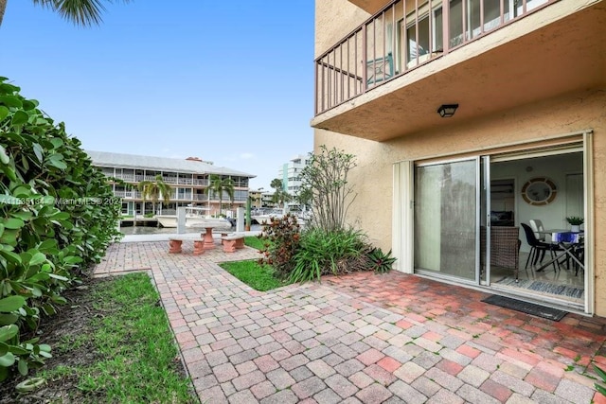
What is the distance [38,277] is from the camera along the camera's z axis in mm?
1595

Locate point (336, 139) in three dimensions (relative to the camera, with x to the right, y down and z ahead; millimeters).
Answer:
(947, -1760, 7422)

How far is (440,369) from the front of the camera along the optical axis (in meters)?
2.28

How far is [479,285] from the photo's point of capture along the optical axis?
457 cm

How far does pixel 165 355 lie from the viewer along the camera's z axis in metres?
2.45

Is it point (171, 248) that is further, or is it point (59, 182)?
point (171, 248)

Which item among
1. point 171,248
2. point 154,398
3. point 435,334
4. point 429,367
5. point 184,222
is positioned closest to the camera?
point 154,398

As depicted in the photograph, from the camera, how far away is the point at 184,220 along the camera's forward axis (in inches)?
479

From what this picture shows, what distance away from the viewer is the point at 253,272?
557 cm

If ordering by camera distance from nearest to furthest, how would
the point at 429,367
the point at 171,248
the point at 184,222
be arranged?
the point at 429,367 → the point at 171,248 → the point at 184,222

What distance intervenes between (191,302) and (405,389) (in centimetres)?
304

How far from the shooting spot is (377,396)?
1960 millimetres

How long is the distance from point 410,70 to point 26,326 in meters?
5.34

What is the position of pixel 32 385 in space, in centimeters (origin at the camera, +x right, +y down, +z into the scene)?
(-197, 134, 192)

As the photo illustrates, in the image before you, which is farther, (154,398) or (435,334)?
(435,334)

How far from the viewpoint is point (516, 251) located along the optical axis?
15.7ft

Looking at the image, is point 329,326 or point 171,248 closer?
point 329,326

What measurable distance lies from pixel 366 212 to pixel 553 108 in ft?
12.5

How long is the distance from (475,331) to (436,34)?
5.32 metres

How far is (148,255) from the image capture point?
23.6 ft

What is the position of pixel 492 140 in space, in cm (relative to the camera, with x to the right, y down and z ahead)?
(313, -102, 435)

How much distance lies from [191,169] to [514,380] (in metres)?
47.6

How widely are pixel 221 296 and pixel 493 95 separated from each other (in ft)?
16.1
